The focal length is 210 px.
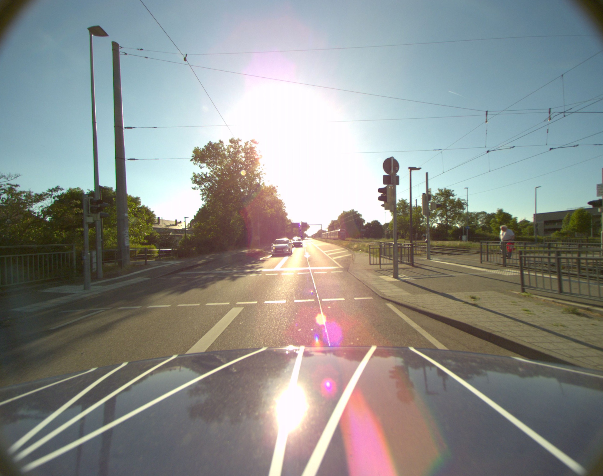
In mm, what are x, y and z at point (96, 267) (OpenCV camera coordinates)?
(-9090, 1208, 9322)

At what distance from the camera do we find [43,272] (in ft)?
24.0

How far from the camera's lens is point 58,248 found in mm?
8341

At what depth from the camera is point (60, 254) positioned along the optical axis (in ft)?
26.7

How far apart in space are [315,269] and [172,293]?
246 inches

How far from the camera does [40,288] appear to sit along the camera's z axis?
23.6ft

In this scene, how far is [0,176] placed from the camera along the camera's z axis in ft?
24.0

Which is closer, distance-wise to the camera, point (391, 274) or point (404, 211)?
point (391, 274)

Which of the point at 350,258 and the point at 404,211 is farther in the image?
the point at 404,211

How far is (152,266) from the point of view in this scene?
39.5ft

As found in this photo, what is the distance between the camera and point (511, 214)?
4343 centimetres

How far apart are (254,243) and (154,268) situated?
30906 mm

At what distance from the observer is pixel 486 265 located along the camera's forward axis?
8.53 metres

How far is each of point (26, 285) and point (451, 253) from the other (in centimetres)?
2162

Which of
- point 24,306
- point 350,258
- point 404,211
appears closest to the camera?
point 24,306

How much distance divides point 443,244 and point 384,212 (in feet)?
60.6

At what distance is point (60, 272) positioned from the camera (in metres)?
7.70

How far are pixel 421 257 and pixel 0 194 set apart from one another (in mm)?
19039

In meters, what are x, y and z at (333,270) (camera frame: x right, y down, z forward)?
(1.47, 1.45, 10.18)

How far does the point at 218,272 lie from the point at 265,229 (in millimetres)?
33835

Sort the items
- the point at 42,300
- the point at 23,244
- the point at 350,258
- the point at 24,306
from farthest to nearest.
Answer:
the point at 350,258
the point at 23,244
the point at 42,300
the point at 24,306

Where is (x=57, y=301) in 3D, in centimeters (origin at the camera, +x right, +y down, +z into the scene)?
(-739, 184, 638)
